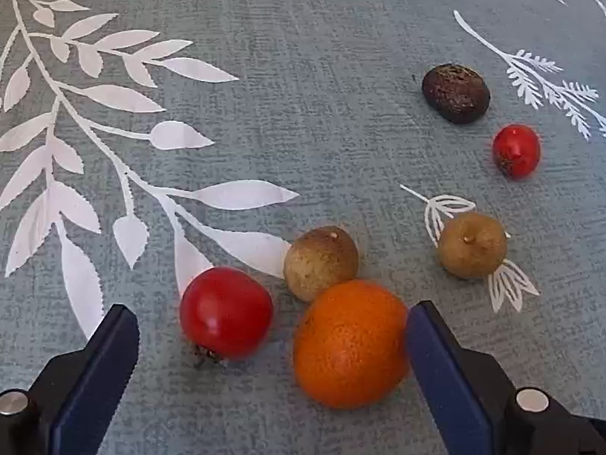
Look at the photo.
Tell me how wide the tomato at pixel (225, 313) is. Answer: Close to 2.8 cm.
